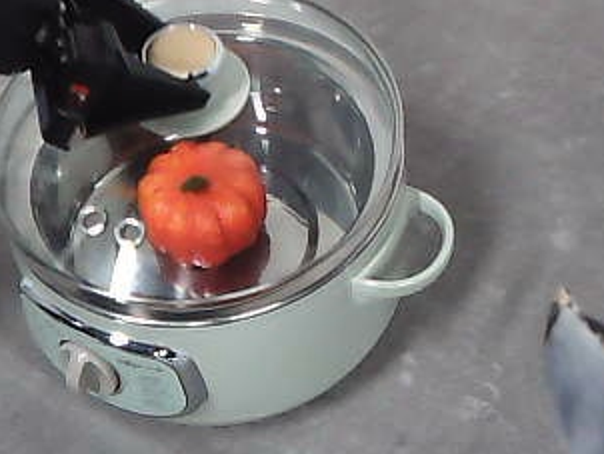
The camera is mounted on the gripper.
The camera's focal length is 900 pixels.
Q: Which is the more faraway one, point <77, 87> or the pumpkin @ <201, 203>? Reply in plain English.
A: From the camera's viewpoint, the farther of point <77, 87> and the pumpkin @ <201, 203> is the pumpkin @ <201, 203>.
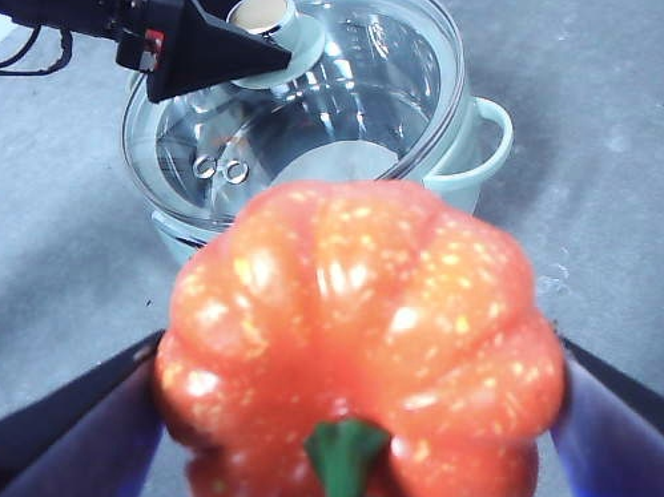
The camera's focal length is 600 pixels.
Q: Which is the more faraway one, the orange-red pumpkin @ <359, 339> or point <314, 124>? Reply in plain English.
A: From the camera's viewpoint, the farther of the orange-red pumpkin @ <359, 339> and point <314, 124> is point <314, 124>.
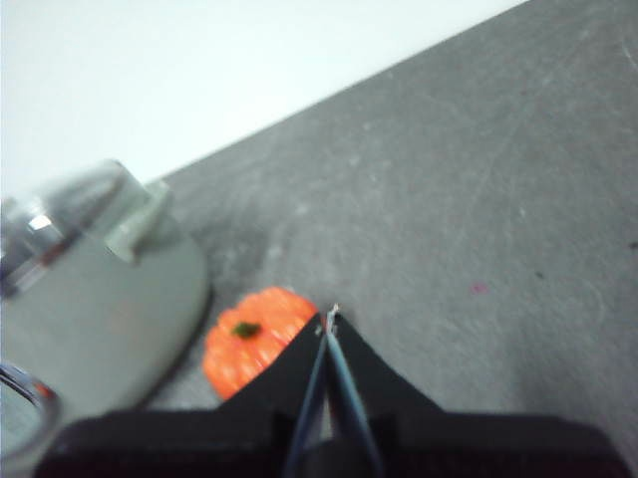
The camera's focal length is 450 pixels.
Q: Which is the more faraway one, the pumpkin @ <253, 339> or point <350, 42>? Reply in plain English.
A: From the camera's viewpoint, the farther of the pumpkin @ <253, 339> and point <350, 42> is point <350, 42>.
